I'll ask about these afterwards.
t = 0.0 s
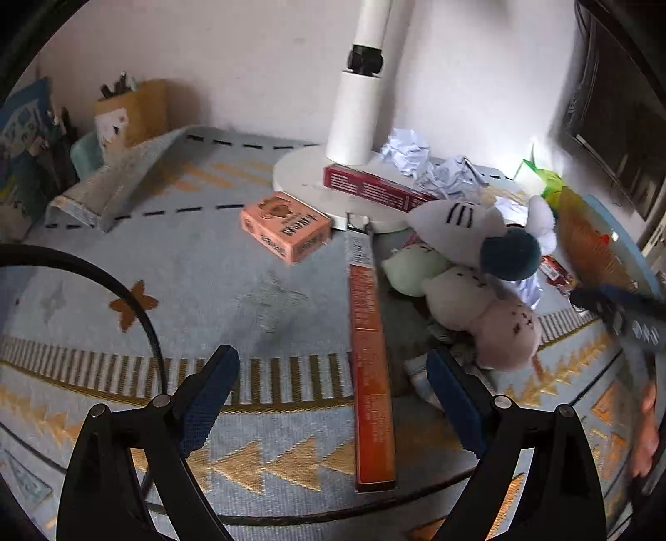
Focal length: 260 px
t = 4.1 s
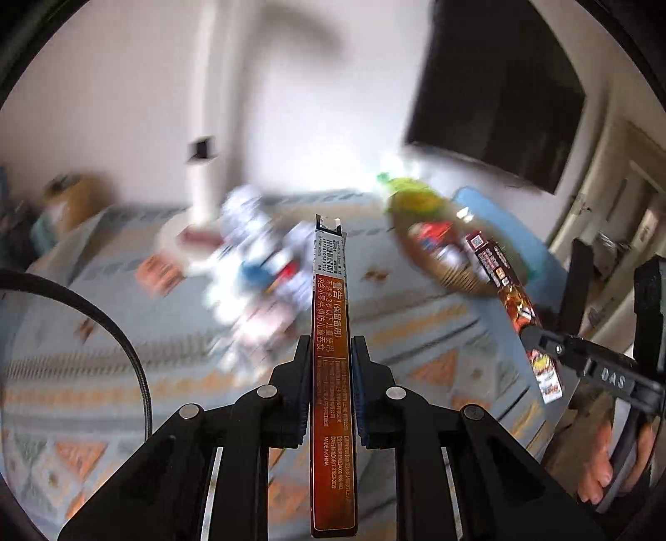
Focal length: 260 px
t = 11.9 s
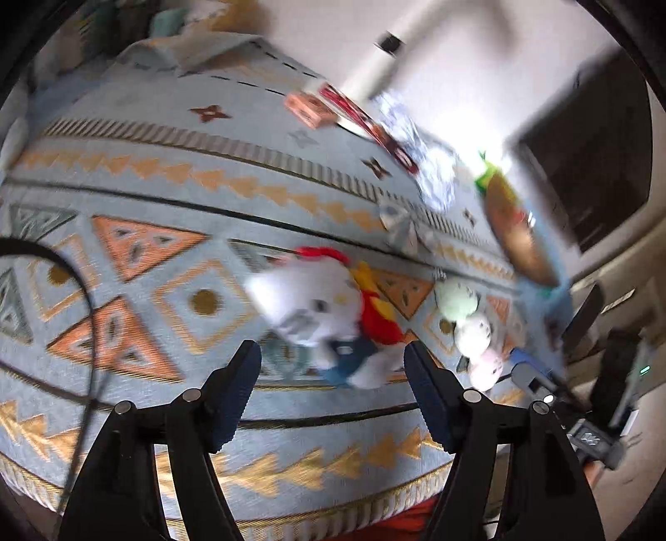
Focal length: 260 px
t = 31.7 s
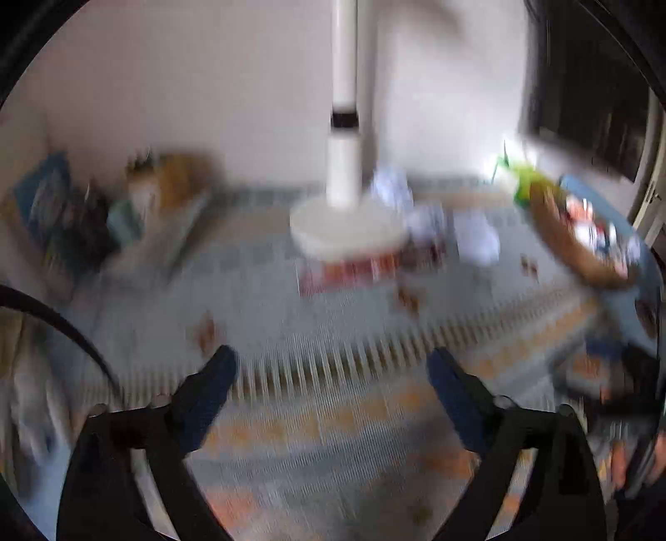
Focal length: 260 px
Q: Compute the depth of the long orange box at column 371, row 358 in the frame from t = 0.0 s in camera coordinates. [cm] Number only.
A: 11.7
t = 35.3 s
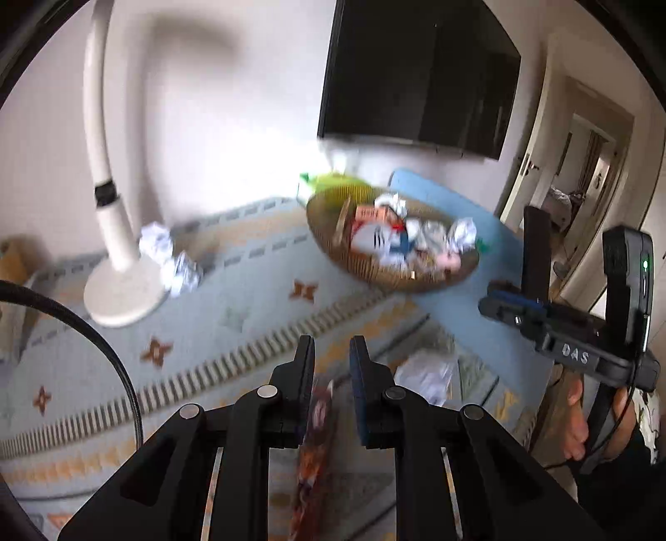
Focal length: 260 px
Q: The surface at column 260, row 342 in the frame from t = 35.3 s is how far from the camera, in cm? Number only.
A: 26.4
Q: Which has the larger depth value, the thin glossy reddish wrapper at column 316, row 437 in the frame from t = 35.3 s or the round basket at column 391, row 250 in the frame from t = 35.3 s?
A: round basket
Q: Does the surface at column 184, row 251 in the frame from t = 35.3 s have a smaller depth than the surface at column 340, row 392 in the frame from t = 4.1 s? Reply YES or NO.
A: NO
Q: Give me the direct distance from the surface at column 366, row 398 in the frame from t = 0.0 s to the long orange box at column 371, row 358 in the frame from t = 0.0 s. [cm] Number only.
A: 2.0
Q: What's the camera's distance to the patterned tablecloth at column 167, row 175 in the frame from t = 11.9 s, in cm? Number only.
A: 14.5
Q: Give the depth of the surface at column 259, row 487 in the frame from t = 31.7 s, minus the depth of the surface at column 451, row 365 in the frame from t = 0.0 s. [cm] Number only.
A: 4.2
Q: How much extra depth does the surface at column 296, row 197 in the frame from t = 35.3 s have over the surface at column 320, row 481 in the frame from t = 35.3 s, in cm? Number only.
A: 36.5
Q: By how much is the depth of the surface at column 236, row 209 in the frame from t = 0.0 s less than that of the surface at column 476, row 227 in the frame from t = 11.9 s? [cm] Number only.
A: 16.2
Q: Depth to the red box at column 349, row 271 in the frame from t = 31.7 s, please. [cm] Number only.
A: 27.2
